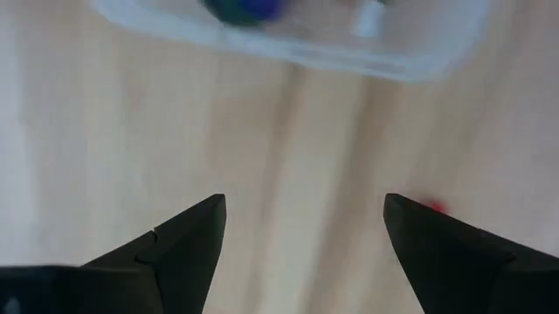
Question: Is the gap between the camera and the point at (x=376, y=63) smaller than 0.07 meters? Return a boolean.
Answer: False

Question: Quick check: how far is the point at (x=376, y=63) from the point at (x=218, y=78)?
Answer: 0.099 meters.

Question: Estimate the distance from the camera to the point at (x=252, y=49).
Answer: 0.175 meters.

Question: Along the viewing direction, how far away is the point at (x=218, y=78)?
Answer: 0.184 meters.

